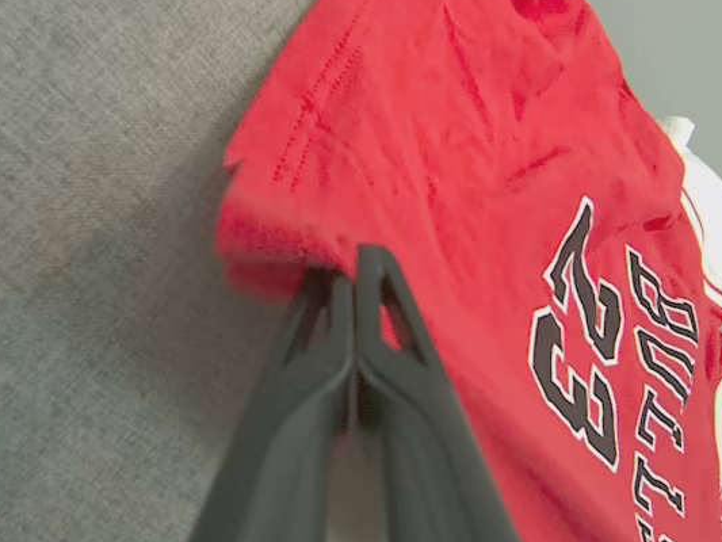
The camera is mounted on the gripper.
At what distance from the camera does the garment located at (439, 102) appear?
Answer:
22.0 centimeters
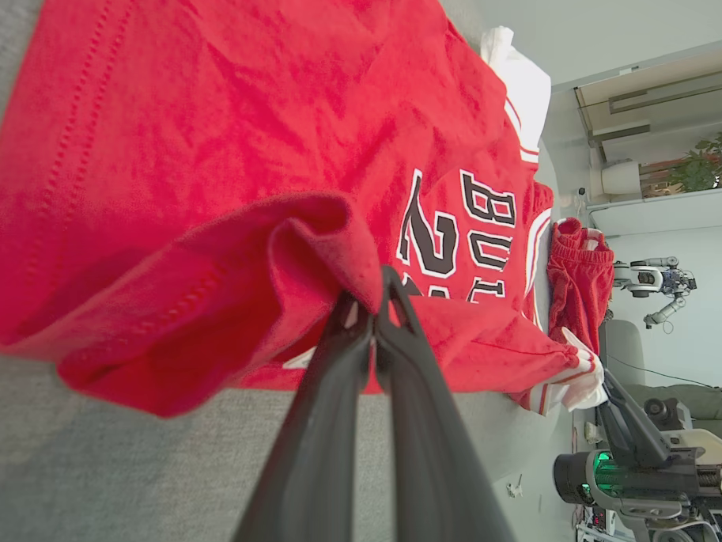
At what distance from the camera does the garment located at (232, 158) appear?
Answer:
11.5 centimeters
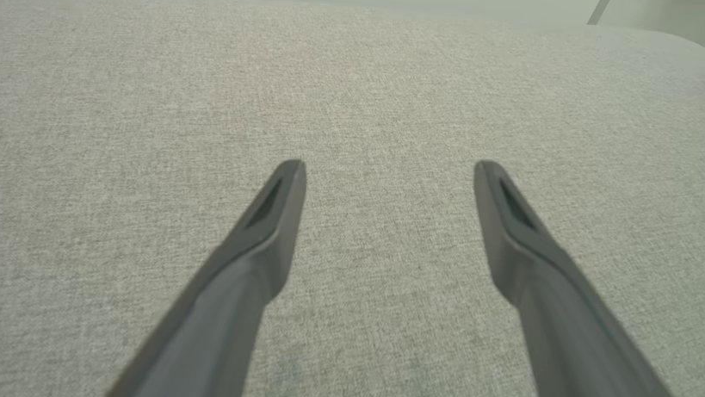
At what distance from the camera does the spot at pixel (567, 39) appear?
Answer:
39.4 centimeters
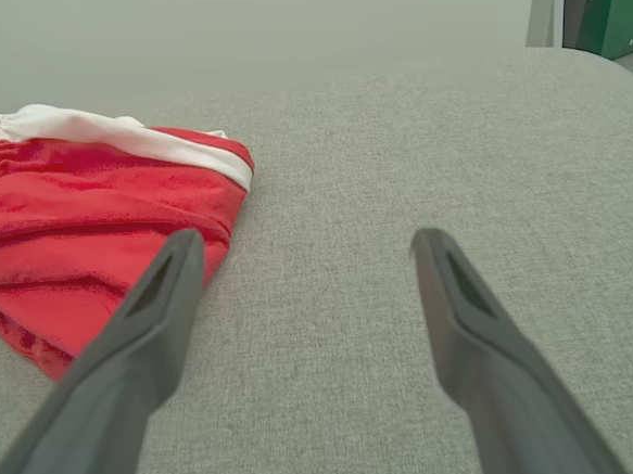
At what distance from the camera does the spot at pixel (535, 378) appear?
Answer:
7.5 centimeters
